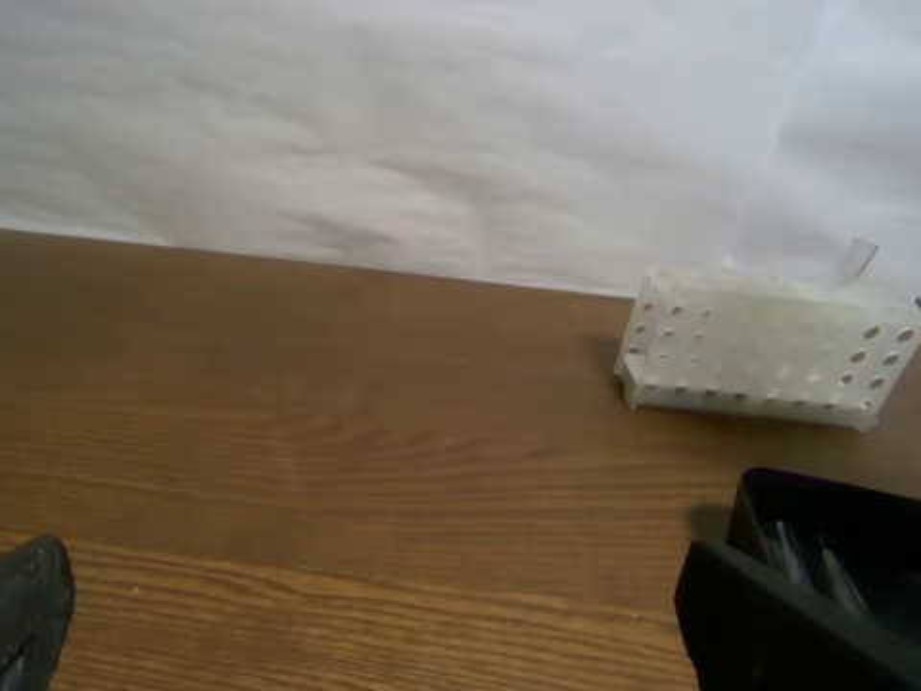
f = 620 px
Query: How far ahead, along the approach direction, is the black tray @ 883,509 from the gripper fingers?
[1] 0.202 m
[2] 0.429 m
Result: [1]
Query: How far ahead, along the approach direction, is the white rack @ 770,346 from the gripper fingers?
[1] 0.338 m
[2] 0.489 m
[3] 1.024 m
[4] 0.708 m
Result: [1]
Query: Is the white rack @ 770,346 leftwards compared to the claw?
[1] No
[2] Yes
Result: [1]
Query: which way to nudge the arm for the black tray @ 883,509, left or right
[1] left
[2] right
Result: [2]
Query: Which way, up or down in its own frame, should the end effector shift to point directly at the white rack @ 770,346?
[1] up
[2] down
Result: [2]
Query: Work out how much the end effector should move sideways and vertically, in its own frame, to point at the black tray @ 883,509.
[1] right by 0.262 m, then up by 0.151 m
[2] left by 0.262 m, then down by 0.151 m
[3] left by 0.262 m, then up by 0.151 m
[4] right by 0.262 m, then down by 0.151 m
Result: [4]
